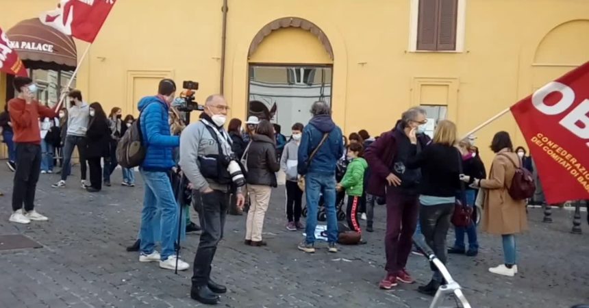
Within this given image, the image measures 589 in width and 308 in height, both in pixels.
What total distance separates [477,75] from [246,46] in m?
6.13

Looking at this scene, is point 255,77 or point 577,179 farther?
point 255,77

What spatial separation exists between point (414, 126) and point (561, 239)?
540 centimetres

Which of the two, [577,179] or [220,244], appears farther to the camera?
[220,244]

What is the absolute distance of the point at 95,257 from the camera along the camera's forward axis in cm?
751

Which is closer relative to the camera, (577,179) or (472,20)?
(577,179)

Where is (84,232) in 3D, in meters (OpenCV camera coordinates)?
(-2.81, 1.05, 8.91)

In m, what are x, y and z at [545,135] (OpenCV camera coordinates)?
(2.31, -0.17, 6.12)

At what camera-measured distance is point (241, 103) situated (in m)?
18.1

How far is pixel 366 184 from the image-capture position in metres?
10.7

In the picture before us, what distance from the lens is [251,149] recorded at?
345 inches

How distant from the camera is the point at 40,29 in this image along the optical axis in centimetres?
1741

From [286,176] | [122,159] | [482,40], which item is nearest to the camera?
[122,159]

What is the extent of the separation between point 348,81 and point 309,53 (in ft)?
4.32

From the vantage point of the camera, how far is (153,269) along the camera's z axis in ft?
23.0

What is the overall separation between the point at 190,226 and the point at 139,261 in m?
1.96

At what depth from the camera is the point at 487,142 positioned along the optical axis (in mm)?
16828

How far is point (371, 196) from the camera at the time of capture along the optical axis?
10.6 meters

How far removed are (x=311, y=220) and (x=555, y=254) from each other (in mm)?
3702

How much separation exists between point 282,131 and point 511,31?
649 centimetres

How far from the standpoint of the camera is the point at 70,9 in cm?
945

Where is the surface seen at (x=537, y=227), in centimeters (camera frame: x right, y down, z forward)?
(443, 134, 1215)

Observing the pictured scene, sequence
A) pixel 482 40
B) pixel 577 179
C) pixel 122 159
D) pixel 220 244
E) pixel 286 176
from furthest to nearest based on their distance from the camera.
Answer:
1. pixel 482 40
2. pixel 286 176
3. pixel 220 244
4. pixel 122 159
5. pixel 577 179
